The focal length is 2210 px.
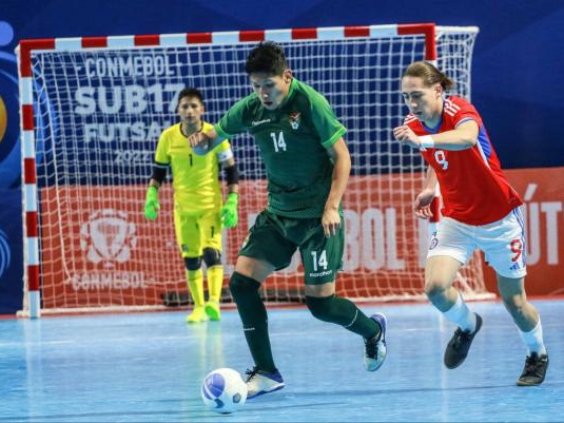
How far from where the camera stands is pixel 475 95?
28.6 m

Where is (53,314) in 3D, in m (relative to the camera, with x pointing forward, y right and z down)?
(24.83, -2.57, 1.16)

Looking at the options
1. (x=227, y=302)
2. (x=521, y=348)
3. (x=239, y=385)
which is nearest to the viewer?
(x=239, y=385)

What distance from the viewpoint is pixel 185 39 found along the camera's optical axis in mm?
24178

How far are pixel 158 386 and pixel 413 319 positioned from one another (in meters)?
7.95

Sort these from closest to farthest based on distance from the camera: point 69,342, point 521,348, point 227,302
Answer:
point 521,348 < point 69,342 < point 227,302

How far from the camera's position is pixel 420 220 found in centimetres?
2563

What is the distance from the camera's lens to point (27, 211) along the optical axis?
2389 centimetres

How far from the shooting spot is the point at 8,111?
92.4 feet

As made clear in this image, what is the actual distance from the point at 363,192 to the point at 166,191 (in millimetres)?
2318

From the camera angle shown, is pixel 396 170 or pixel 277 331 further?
pixel 396 170

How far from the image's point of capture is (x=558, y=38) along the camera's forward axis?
28.6m

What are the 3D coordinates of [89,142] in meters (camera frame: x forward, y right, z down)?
(27.78, -2.43, -0.86)

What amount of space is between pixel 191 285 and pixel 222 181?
320 cm

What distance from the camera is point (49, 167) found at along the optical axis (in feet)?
91.1

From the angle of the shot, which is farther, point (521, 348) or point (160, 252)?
point (160, 252)

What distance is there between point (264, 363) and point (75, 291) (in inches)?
522

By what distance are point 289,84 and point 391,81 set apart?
15.4 m

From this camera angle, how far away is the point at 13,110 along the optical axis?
28.2m

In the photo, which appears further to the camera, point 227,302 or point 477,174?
point 227,302

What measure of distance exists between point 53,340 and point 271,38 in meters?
5.88

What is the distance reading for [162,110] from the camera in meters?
28.0

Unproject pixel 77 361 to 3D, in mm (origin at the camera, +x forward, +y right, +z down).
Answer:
(16430, -1523, 1115)
